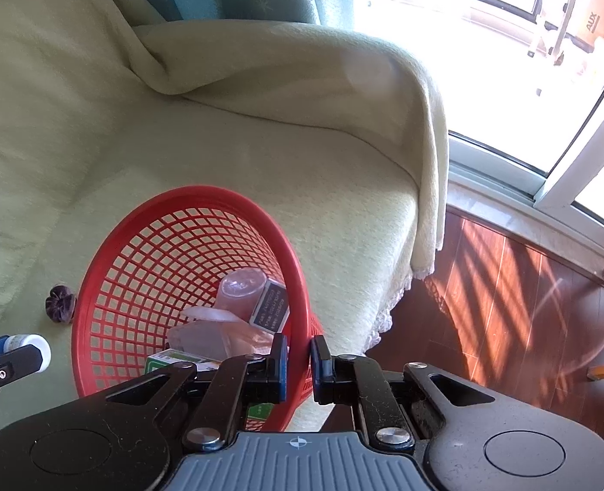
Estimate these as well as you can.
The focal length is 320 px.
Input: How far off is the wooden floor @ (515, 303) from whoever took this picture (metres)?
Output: about 0.663 metres
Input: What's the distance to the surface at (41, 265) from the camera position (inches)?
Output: about 16.3 inches
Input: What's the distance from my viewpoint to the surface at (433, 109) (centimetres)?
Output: about 35.6 centimetres
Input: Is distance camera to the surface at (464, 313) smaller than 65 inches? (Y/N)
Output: Y
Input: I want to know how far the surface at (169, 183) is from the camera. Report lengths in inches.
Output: about 17.7 inches
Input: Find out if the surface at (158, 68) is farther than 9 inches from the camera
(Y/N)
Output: Y
